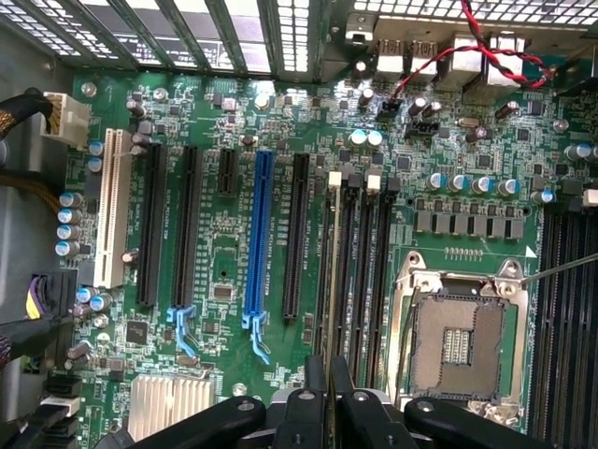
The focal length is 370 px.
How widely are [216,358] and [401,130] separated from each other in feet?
0.553

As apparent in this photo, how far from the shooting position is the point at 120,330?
8.33 inches

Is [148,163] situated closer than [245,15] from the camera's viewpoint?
No

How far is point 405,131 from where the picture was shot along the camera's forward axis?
0.690 feet

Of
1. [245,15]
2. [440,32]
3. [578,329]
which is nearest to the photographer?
[245,15]

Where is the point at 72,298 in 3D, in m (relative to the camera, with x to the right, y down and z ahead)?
(-0.129, 0.040, 0.209)

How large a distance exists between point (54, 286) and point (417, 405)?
18.6 centimetres

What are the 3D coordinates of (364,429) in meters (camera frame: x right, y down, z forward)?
(0.016, 0.049, 0.088)

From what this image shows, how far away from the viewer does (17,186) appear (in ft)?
0.604

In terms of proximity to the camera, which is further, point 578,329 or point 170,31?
point 578,329

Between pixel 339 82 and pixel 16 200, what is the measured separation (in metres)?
0.184

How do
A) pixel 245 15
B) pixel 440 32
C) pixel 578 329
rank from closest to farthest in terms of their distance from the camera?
pixel 245 15
pixel 440 32
pixel 578 329

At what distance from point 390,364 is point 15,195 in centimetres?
21.9

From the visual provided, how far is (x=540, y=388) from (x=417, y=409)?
15.3 cm

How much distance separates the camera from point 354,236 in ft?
0.686

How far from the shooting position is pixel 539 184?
20.7cm

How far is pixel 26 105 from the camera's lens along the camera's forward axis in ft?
0.508

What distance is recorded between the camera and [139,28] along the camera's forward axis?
167 millimetres

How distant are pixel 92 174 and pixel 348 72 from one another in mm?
157

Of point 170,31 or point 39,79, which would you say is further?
point 39,79

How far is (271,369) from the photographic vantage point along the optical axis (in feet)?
0.690

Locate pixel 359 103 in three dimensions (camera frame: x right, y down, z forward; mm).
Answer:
(35, -72, 210)

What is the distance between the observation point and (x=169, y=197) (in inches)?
8.31
